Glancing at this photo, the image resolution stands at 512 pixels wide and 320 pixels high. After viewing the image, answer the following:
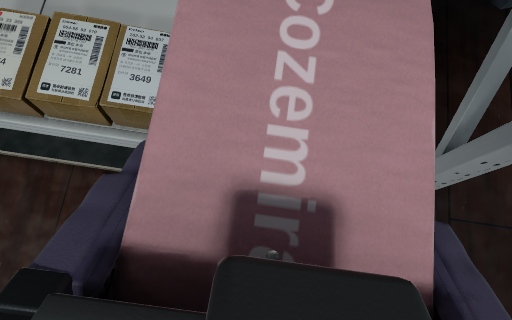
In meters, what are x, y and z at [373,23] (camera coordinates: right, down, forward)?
(0.039, -0.045, 0.120)

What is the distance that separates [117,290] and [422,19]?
12.6cm

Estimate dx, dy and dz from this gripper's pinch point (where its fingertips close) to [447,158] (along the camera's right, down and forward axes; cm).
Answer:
(27.9, -1.3, 38.4)

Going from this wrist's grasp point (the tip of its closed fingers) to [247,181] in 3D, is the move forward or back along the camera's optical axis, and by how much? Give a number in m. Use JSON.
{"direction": "back", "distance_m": 0.055}

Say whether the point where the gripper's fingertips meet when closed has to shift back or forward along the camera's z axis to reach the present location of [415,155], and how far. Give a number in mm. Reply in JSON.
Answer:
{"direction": "back", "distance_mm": 49}

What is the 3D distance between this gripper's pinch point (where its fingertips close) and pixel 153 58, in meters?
0.46

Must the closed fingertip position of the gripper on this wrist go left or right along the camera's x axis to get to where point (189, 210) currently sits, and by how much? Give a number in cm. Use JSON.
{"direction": "left", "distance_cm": 2.5}

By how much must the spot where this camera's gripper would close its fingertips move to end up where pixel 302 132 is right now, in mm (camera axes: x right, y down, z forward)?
(7, -19, -50)

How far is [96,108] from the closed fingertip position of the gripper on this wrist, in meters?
0.47

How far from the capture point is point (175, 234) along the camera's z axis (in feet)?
0.32

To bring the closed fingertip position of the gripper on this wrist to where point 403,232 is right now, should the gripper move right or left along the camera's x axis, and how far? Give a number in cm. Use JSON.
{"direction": "right", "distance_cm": 3.5}

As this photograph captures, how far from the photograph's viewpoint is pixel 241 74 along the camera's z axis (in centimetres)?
11.2

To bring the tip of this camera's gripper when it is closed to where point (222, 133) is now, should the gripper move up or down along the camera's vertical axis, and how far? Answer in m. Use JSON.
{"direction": "up", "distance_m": 0.019}

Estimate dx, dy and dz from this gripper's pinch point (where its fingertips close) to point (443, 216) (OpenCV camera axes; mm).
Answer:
(410, 114, 649)

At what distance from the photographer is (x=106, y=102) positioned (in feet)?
1.74

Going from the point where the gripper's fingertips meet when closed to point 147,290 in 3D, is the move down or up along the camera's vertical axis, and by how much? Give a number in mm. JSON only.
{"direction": "down", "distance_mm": 22}

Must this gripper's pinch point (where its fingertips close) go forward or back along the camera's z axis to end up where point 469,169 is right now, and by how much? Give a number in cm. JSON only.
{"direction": "forward", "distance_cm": 35.8}

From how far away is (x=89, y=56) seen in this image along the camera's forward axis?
1.829 ft

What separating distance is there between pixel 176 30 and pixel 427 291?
0.11 m

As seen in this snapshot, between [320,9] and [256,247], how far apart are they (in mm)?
80
